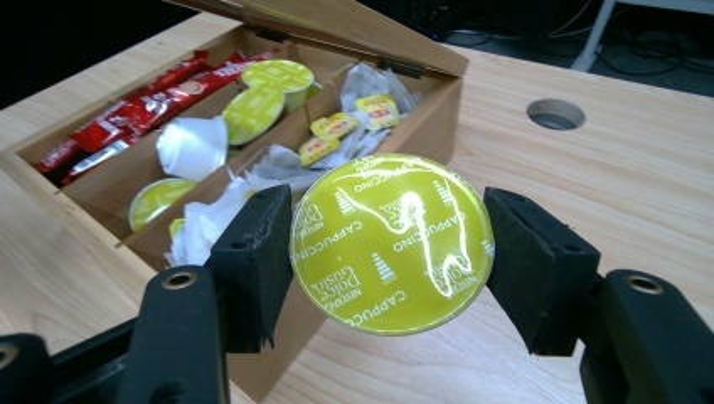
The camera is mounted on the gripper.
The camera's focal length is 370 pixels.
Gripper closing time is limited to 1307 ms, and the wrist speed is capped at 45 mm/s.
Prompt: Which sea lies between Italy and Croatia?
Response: The Adriatic Sea

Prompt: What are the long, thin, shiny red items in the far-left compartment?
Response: Red stick-shaped packets

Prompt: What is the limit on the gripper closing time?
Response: The gripper closing time is limited to 1307 ms.

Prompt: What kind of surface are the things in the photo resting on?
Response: A light wood-grain tabletop

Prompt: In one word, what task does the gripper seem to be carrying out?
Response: Grasping

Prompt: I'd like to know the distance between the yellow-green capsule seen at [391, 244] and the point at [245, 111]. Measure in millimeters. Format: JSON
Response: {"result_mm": 195}

